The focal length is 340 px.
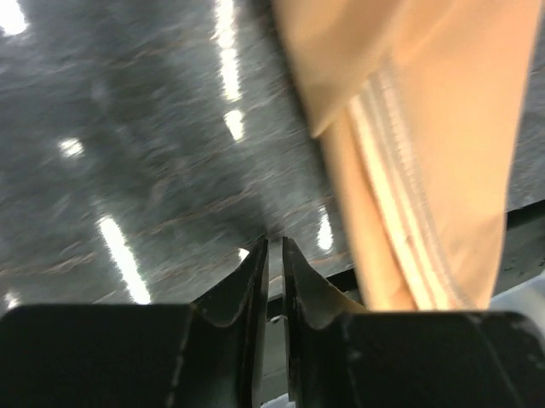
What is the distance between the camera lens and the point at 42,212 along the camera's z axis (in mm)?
100

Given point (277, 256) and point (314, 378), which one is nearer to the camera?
point (314, 378)

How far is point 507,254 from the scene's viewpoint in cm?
28.4

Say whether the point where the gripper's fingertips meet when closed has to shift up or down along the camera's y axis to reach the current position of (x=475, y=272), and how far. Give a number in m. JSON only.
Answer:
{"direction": "down", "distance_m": 0.025}

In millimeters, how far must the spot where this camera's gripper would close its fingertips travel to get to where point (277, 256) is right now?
13

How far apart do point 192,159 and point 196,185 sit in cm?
1.1

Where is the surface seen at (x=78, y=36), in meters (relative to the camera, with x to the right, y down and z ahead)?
(-0.047, -0.040, 0.078)

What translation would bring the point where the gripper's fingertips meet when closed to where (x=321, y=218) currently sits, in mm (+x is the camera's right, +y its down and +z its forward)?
(22, -13, 7)

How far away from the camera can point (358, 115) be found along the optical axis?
0.12 meters

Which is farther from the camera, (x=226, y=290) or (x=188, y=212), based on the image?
(x=188, y=212)

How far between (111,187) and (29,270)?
42 mm

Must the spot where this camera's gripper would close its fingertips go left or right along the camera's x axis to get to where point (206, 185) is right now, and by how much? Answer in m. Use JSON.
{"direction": "left", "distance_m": 0.024}

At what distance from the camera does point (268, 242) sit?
15.2 centimetres

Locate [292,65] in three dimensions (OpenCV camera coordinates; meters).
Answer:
(0.005, -0.043, 0.102)

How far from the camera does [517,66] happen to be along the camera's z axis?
0.14 meters

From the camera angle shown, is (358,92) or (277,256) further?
(277,256)

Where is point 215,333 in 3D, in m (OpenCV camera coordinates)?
(-0.008, 0.017, 0.043)

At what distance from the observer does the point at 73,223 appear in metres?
0.11

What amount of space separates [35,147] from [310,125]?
0.08 metres

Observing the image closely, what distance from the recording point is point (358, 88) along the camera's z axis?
0.355ft

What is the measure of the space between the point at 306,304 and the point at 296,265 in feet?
0.10

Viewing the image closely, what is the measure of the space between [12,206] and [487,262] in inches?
9.70

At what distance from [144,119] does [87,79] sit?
0.02 metres

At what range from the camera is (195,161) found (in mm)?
111

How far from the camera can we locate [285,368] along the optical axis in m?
0.24

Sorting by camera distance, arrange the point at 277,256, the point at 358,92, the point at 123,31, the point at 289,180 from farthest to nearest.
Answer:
the point at 277,256, the point at 289,180, the point at 358,92, the point at 123,31

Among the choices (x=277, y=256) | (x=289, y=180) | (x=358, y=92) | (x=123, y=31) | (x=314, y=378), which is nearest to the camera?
(x=314, y=378)
